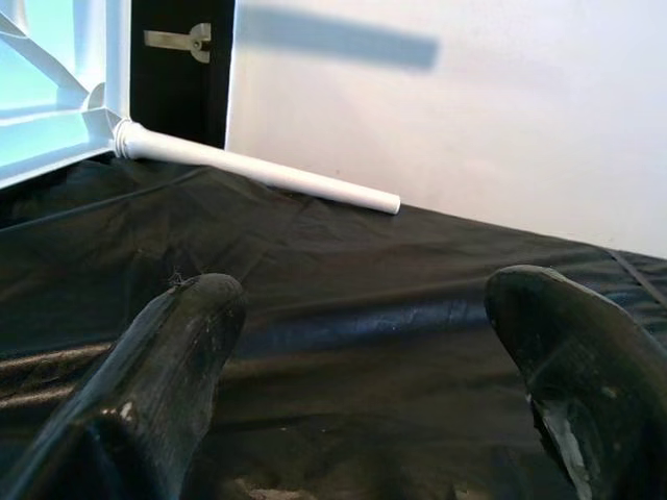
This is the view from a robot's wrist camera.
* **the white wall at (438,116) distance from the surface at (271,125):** 25.8cm
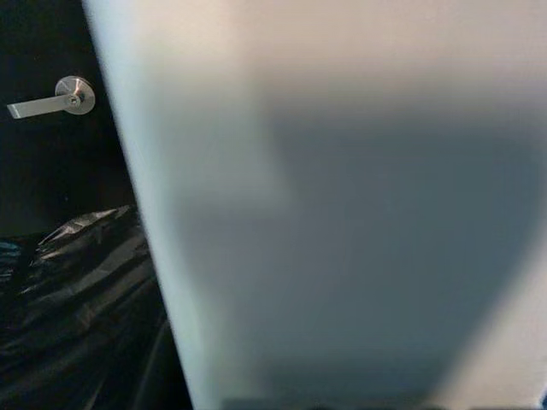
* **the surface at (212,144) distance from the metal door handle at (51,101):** 65.7cm
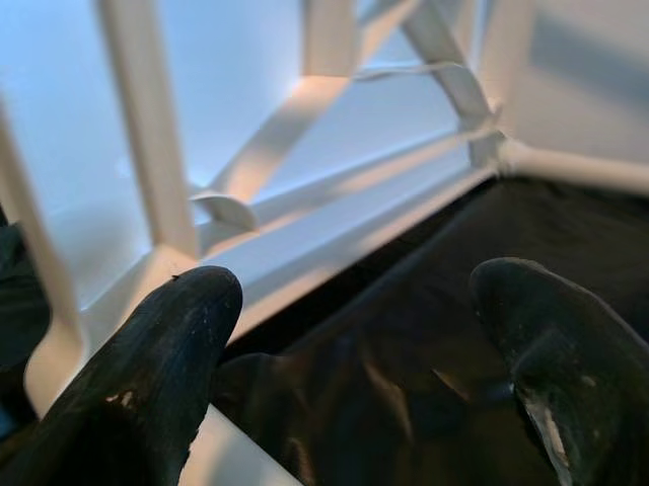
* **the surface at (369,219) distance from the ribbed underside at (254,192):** 15.5cm
